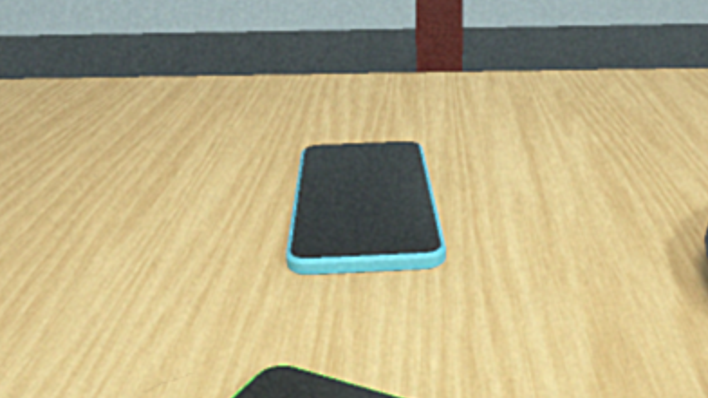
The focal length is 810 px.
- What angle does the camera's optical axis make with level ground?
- 24 deg
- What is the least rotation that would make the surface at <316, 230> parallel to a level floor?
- 0 deg
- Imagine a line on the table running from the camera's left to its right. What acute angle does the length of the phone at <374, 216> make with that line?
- 90 deg
